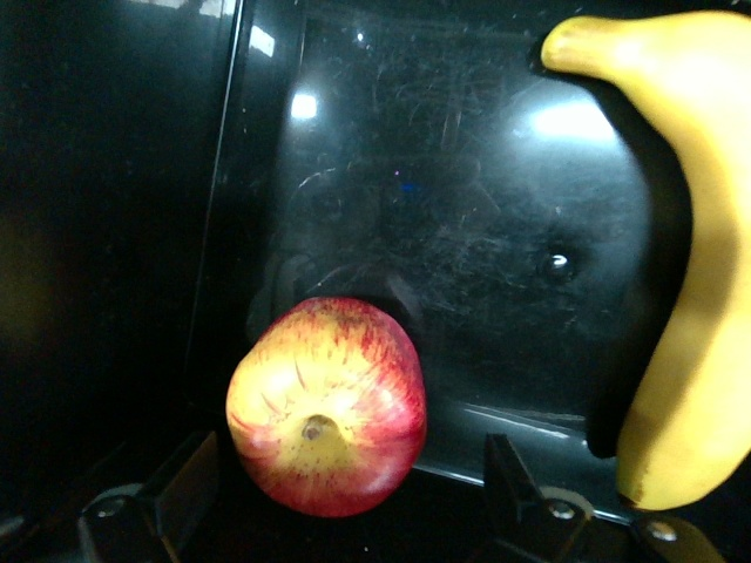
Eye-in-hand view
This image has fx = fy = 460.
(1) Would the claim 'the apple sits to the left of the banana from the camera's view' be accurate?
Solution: Yes
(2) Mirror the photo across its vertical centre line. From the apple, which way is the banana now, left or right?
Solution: Left
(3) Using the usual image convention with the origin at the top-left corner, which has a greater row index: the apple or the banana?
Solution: The apple
